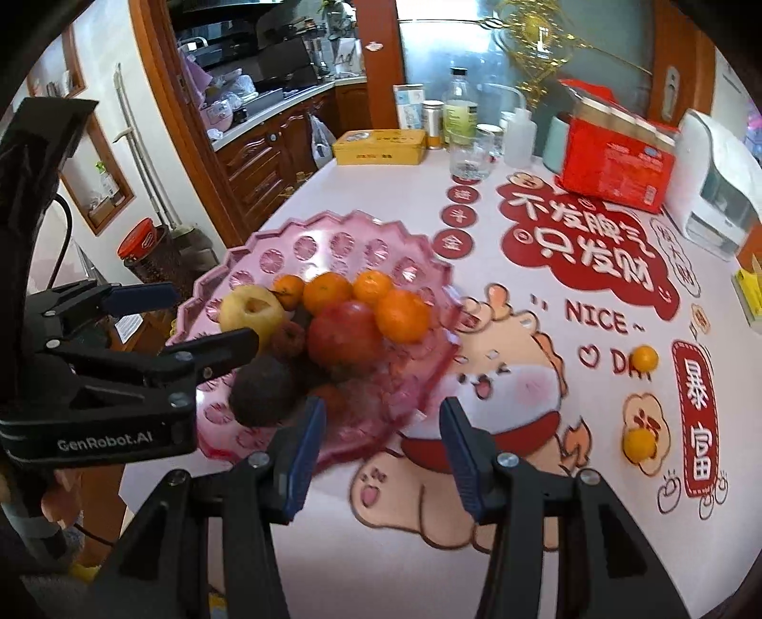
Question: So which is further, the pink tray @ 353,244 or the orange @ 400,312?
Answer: The pink tray.

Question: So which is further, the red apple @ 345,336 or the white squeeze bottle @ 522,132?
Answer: The white squeeze bottle.

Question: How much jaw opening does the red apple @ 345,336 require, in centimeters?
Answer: 6.0 centimeters.

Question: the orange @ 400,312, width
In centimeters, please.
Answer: 4.1 centimeters.

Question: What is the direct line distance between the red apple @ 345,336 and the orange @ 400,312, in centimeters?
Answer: 4.6 centimeters.

